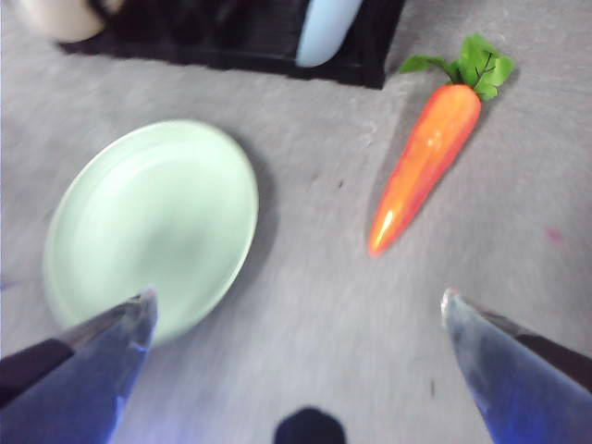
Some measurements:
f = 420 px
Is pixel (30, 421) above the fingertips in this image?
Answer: No
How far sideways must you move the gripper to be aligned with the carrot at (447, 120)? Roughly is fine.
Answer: 4 inches right
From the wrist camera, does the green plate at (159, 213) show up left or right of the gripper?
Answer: Left
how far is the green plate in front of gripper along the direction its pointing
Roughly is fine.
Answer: 10 inches
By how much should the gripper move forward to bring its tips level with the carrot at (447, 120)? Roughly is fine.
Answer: 8 inches
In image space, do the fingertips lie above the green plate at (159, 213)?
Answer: No
